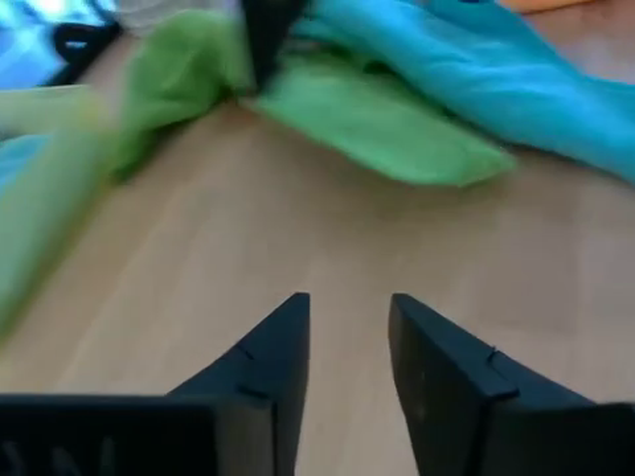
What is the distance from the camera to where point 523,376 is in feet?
0.21

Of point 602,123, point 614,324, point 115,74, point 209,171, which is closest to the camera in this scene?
point 614,324

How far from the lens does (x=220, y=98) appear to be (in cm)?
40.5

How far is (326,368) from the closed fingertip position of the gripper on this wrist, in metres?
0.13

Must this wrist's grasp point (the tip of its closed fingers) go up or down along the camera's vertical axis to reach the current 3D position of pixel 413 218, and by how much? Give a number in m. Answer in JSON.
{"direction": "up", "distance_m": 0.032}

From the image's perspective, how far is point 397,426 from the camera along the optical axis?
19.9 centimetres

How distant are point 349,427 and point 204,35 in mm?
320

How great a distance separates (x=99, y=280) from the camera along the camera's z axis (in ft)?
1.03

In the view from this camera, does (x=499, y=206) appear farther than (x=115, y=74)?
No

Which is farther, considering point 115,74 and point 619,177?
point 115,74

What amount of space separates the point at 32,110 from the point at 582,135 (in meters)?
0.45

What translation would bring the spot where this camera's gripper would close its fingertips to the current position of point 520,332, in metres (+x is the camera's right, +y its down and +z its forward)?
(0.089, 0.026, 0.098)

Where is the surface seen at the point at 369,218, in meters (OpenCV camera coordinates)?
(0.033, -0.012, 0.273)

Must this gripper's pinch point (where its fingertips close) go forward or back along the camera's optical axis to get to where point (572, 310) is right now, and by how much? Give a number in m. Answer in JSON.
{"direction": "forward", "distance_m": 0.096}

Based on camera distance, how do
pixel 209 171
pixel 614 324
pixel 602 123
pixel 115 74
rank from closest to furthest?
pixel 614 324 < pixel 602 123 < pixel 209 171 < pixel 115 74

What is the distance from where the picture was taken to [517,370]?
2.60 inches

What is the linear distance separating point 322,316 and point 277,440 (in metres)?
0.18

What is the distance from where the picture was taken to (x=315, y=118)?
0.867 ft

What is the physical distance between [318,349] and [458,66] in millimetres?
196

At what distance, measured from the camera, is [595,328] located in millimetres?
198

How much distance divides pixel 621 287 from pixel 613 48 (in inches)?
7.44

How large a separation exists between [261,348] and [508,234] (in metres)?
0.20

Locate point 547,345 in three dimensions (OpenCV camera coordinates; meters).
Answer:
(0.107, 0.051, 0.200)

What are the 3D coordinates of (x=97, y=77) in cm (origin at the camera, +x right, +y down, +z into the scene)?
(-26.9, -19.6, 51.7)

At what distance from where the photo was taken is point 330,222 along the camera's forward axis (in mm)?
281

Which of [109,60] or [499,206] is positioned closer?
[499,206]

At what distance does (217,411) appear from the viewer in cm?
3.5
